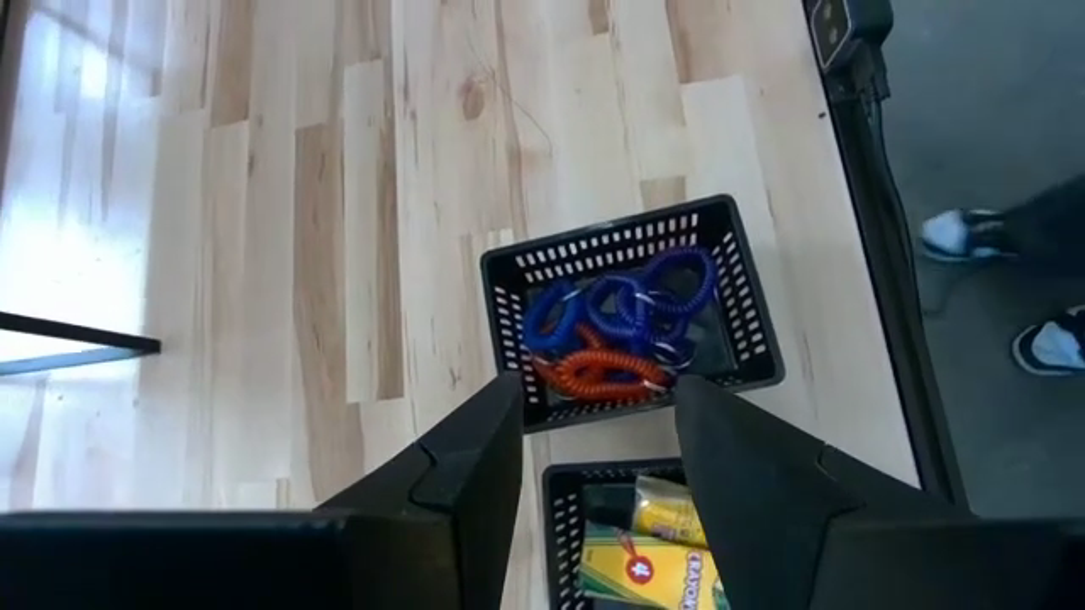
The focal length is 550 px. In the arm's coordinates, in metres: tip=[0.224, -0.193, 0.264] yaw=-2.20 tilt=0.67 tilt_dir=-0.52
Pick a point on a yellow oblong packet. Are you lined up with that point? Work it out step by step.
Yellow oblong packet: at (641, 570)
Going straight down, the gripper lands at: (597, 459)
Gap right in the picture ≈ 0.022 m
Gap up in the picture ≈ -0.059 m
Picture right, in the arm's axes = (cos(yaw), sin(yaw)) = (cos(-2.20), sin(-2.20)) = (-0.589, -0.808)
Picture up, in the arm's axes = (-sin(yaw), cos(yaw)) = (0.808, -0.589)
Move = gap right · picture right + gap up · picture up = 0.022 · (-0.589, -0.808) + (-0.059) · (0.808, -0.589) = (-0.061, 0.017) m
Goal = tip + move = (0.224, -0.193) + (-0.061, 0.017) = (0.163, -0.176) m
Distance to move = √((-0.061)² + 0.017²) = 0.063 m
Lined up (within 0.02 m)? 0.063 ≥ 0.02, so no
